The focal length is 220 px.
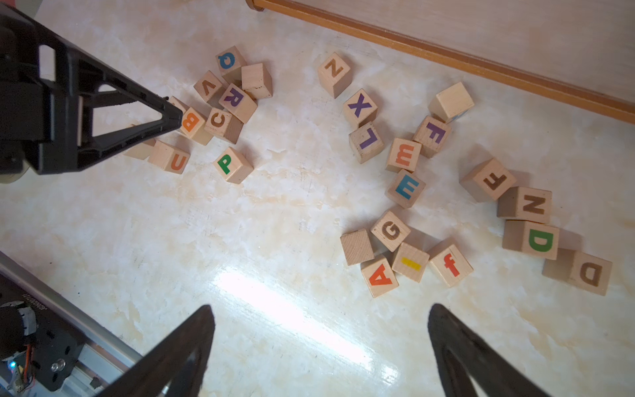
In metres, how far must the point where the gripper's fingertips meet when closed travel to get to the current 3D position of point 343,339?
0.193

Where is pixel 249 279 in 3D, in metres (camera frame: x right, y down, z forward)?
(-0.086, 0.101, 0.278)

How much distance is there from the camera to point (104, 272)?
309 millimetres

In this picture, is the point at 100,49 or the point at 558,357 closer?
the point at 558,357

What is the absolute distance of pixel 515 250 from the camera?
0.727ft

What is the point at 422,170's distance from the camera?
263 mm

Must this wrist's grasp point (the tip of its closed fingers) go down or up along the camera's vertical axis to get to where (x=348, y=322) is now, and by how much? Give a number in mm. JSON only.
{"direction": "down", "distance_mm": 88}

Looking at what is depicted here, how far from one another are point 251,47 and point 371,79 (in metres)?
0.179

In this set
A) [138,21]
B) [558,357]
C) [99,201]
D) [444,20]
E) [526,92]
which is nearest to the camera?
[558,357]

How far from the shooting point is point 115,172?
12.82 inches

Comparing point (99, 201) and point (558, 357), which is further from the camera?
point (99, 201)

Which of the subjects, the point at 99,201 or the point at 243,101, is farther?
the point at 99,201

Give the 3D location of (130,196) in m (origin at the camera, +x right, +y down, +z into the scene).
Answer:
(-0.269, 0.005, 0.318)

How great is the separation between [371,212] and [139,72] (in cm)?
39.8

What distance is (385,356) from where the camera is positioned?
246 millimetres

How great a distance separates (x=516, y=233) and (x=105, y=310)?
507 mm

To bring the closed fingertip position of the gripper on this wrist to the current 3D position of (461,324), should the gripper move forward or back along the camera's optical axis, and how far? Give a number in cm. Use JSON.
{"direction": "back", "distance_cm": 1.8}

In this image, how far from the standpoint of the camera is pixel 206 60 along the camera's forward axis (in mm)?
326

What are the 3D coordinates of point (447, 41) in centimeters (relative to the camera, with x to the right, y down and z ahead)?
(16.0, -17.4, 27.5)

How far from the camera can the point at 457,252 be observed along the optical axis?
22.0cm

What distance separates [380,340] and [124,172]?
0.403m

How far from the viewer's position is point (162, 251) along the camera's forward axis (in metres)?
0.300

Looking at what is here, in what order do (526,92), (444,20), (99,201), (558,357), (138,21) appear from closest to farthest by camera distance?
(558,357), (526,92), (444,20), (99,201), (138,21)

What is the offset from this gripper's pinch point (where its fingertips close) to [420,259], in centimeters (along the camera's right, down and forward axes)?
(10.3, 1.2, 12.9)

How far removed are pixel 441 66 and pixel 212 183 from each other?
0.326 metres

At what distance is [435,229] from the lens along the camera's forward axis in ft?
0.831

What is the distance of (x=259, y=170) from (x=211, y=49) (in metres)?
0.191
